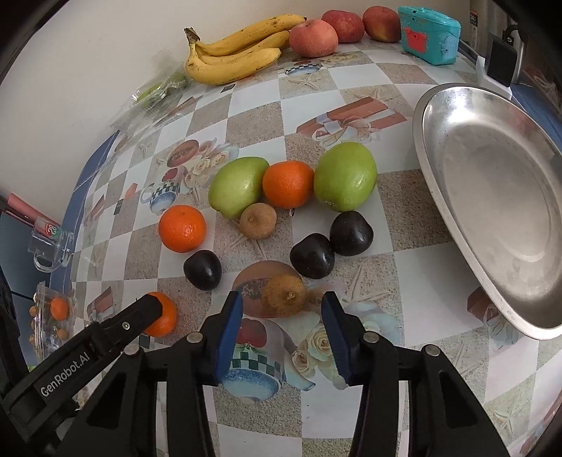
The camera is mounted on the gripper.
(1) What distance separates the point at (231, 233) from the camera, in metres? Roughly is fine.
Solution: 0.17 metres
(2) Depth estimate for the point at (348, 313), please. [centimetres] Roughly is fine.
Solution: 12 centimetres
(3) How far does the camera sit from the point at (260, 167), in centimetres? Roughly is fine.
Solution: 15 centimetres
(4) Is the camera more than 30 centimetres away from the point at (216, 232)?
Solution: no
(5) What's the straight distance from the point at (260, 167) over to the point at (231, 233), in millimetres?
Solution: 56 millimetres
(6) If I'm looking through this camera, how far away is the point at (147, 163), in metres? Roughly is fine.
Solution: 0.26 metres
